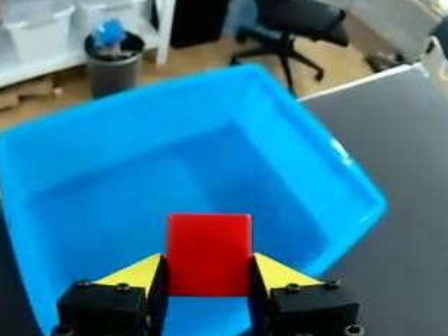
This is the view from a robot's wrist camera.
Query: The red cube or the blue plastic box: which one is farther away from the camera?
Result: The blue plastic box.
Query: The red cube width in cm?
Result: About 3.2 centimeters.
